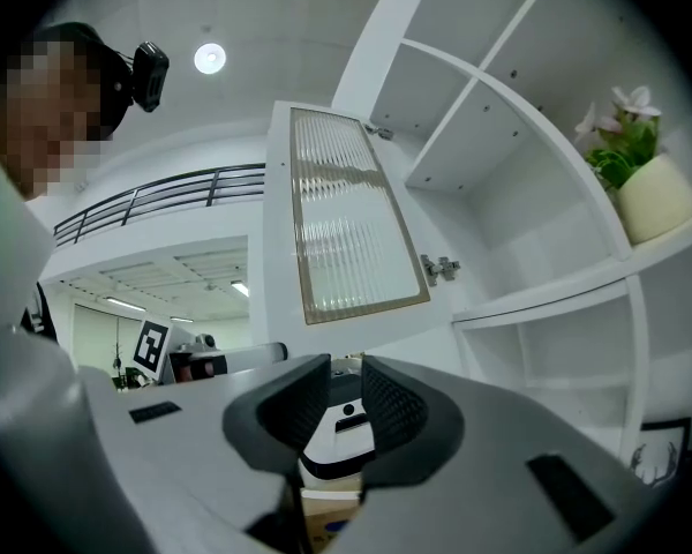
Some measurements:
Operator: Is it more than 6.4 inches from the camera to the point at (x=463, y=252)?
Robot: Yes.
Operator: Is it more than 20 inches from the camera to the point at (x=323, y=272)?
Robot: No.
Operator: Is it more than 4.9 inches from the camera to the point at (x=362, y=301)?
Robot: Yes.
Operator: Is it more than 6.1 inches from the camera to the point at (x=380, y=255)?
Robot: Yes.
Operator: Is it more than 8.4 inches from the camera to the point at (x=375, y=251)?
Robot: Yes.
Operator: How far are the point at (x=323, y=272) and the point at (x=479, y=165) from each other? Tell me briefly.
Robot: About 17.4 inches, straight-line.
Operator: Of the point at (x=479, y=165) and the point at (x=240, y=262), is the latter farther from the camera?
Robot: Yes.
